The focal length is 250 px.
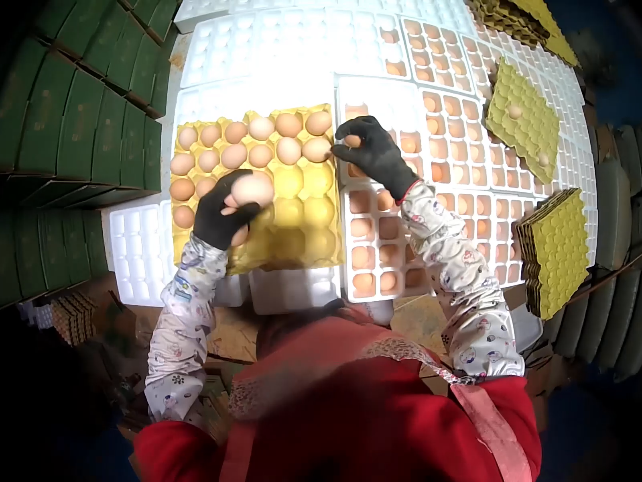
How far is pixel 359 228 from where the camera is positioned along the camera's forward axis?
0.52 m

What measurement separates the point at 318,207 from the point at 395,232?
0.659 ft

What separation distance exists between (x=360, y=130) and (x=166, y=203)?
1.426 feet

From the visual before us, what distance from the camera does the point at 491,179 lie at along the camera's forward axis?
491mm

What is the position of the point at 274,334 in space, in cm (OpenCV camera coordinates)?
(-9.3, 18.8, 46.7)

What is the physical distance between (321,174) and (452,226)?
0.23 m

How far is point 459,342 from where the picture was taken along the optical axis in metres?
0.26

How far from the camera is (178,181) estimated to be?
384 millimetres

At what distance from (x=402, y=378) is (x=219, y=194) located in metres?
0.31

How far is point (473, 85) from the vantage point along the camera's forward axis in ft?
1.53

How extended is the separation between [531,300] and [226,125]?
87.0 centimetres

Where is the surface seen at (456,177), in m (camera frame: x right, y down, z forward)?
(0.313, -0.145, 0.494)

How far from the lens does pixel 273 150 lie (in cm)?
39.5

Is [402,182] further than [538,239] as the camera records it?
No

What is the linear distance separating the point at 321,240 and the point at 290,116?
0.22m

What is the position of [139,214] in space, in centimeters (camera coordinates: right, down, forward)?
(-43.6, -6.0, 47.3)

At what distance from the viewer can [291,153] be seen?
38.5cm

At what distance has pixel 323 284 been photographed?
22.49 inches

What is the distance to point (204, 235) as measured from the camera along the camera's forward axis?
0.922ft
